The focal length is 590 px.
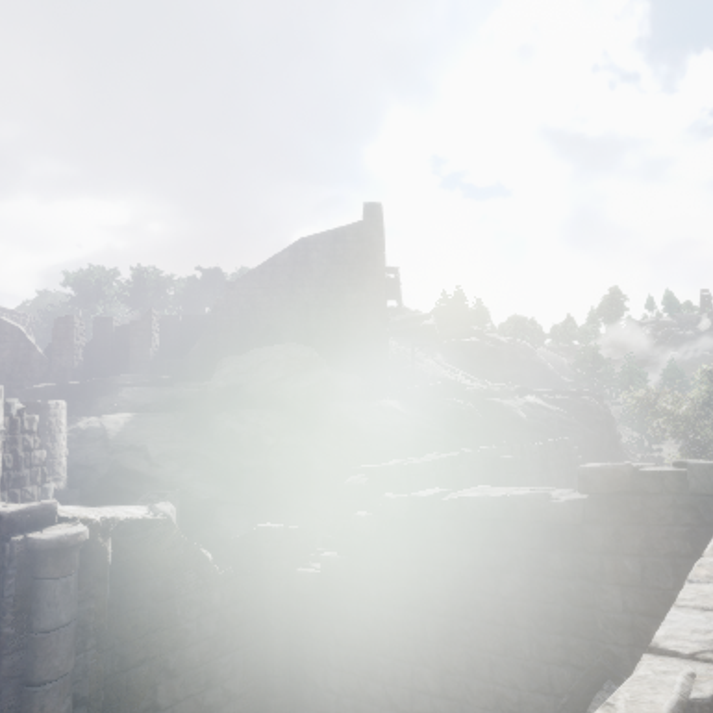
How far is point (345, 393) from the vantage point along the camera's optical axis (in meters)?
32.7

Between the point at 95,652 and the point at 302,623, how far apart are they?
3937 millimetres

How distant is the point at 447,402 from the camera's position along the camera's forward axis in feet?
112

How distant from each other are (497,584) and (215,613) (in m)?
5.35

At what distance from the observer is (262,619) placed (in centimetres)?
1229

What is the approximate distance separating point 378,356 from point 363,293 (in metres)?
4.32

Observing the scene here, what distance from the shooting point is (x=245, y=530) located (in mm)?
26973

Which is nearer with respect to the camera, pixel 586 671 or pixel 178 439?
pixel 586 671

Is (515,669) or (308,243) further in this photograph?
(308,243)

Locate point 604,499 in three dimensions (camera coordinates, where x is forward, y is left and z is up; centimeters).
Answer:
(837, -366, -210)

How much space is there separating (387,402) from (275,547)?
67.9ft

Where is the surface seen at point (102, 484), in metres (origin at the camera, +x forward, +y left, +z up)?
(28.51, 11.15, -5.72)

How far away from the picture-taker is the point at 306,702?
38.8 ft

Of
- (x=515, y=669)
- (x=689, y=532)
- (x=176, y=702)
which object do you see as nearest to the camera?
(x=689, y=532)

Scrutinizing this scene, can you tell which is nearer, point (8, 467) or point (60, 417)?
point (8, 467)

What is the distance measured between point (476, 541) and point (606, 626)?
2302 millimetres

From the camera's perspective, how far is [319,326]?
38.9m

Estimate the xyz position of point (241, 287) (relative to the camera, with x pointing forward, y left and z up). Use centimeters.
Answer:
(3943, 717, 443)

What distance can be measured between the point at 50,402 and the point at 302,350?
40.2 ft

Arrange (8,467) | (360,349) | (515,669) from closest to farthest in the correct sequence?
1. (515,669)
2. (8,467)
3. (360,349)

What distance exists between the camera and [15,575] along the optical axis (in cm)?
876

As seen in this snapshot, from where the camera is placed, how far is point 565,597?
869cm

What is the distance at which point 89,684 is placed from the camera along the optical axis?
9358 millimetres
